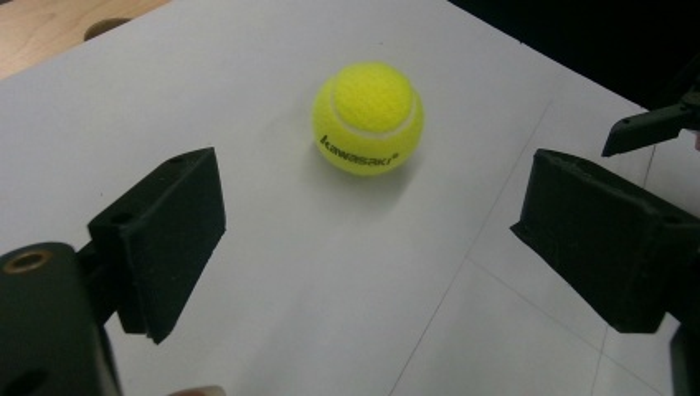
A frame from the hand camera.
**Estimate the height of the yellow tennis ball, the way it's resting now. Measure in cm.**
Its top is 6.5 centimeters up.

